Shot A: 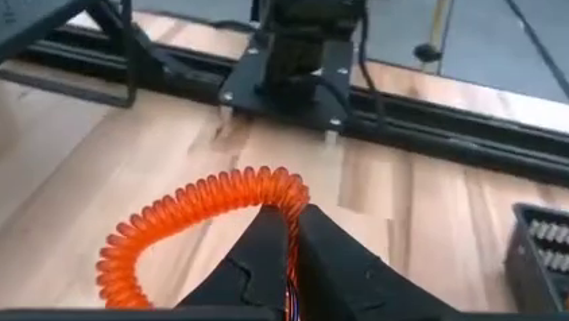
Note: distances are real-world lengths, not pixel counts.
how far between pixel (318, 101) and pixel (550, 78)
274.4 cm
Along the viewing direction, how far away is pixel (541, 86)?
It's roughly 257.2 cm from the lens.
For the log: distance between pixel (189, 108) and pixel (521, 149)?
roughly 33.9 cm
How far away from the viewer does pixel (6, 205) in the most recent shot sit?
Around 30.7 cm.
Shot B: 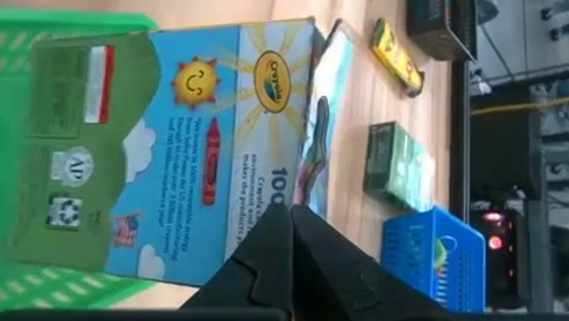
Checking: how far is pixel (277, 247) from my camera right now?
Somewhere near 8.0 cm.
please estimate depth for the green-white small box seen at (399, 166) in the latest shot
Roughly 43.9 cm from the viewpoint.
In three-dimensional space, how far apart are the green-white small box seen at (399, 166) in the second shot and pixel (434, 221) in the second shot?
Around 6.2 cm, point to point.
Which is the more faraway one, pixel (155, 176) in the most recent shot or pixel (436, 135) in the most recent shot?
The more distant is pixel (436, 135) in the most recent shot.
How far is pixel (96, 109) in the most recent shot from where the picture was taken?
Pixel (96, 109) in the most recent shot sits about 13.8 cm away.
